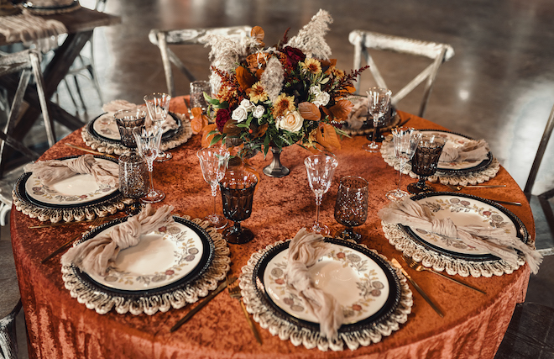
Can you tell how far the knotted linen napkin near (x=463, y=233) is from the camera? Seen from the camera, the knotted linen napkin near (x=463, y=233) lies at a depth of 160.9 cm.
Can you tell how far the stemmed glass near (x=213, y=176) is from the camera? Seen from the camera, the stemmed glass near (x=213, y=176) lies at a depth of 171.3 cm.
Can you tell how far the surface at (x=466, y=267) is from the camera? Seen from the camera, the surface at (x=466, y=267) lies at a depth of 155.9 cm.
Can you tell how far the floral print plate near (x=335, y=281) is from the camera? Seen from the camera, the floral print plate near (x=335, y=281) lies at a depth of 149.5 cm.
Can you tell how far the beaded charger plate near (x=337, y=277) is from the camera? Seen from the camera, the beaded charger plate near (x=337, y=277) lies at a depth of 150.7 cm.
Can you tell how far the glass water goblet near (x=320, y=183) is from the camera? Seen from the camera, the glass water goblet near (x=320, y=183) lies at a depth of 169.4 cm.
